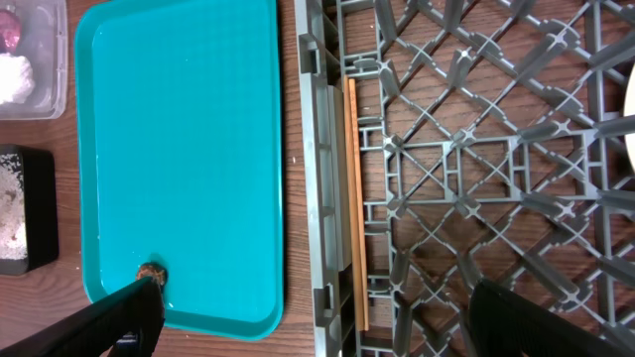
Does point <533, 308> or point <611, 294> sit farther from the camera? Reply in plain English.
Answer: Between point <533, 308> and point <611, 294>, the one lying at greater depth is point <611, 294>.
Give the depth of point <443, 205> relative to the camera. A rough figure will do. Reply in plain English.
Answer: Along the camera's viewing axis, point <443, 205> is 12 inches out.
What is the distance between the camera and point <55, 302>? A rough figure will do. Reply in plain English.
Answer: The camera is separated from point <55, 302> by 19 inches.
